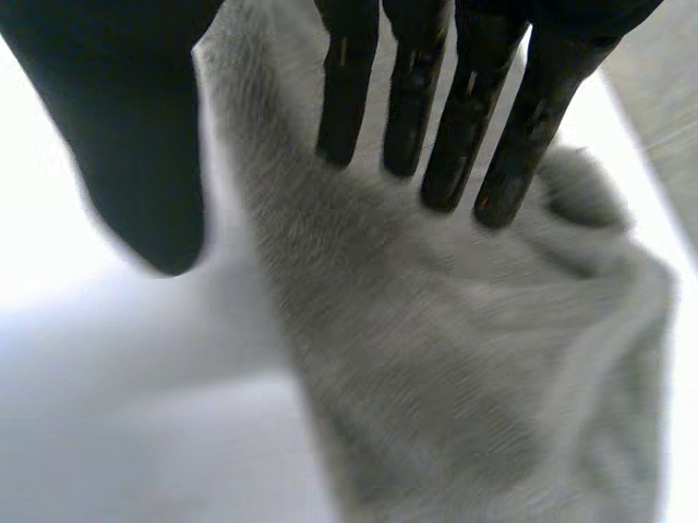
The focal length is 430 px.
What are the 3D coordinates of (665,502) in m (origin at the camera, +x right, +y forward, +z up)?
(0.261, 0.347, -0.199)

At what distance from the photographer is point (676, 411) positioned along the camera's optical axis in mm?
386

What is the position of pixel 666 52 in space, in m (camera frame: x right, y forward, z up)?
(0.416, 0.550, 0.265)

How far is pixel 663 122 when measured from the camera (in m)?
0.549

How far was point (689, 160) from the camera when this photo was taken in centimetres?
52.6

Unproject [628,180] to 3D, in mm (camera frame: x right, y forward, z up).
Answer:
(332, 498, 91)

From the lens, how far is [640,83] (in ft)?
1.881

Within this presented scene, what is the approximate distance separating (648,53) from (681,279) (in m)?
0.312

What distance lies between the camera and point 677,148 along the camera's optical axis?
0.536 m

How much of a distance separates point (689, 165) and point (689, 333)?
0.222m

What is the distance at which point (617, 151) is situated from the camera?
0.516 metres

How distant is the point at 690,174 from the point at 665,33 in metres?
0.191

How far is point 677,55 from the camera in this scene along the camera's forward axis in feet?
1.775

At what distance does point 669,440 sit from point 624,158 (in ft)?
1.063

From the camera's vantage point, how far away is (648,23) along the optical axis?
0.569 m

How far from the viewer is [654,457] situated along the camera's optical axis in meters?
0.356

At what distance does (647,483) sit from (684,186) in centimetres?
37.3

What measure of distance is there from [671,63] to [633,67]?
0.045 m
